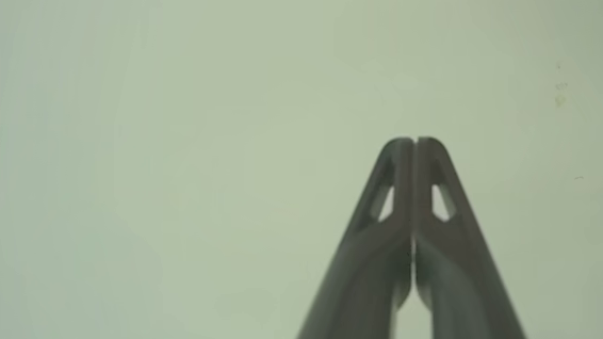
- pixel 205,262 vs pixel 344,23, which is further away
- Farther: pixel 205,262
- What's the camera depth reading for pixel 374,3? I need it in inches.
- Estimated at 21.9 in.
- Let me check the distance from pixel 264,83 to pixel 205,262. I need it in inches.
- Around 10.6 in, point to point.
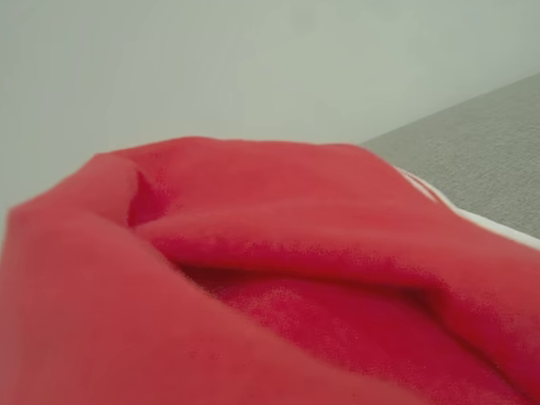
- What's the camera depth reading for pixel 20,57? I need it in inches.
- Estimated at 13.6 in.
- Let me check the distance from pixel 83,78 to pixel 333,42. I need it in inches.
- Around 8.5 in, point to point.
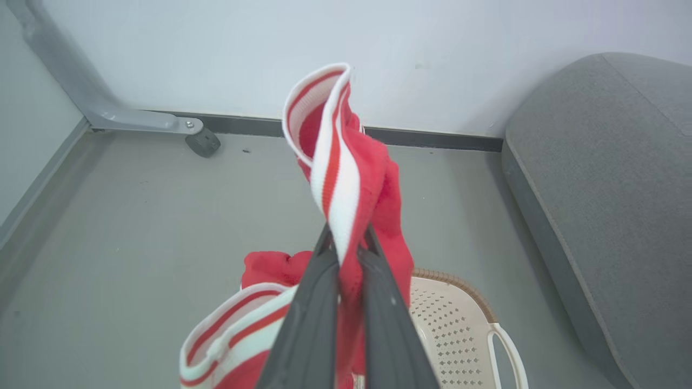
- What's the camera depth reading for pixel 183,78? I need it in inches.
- Estimated at 19.3 in.
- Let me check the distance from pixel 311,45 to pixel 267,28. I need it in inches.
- Around 3.0 in, point to point.
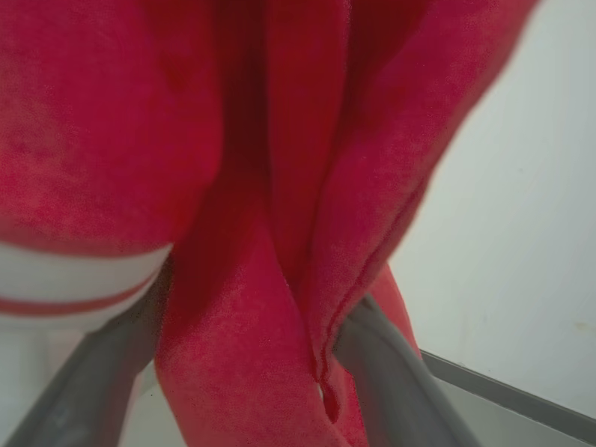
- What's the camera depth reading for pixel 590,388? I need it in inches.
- Estimated at 21.3 in.
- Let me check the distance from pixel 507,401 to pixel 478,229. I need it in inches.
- Around 12.5 in, point to point.
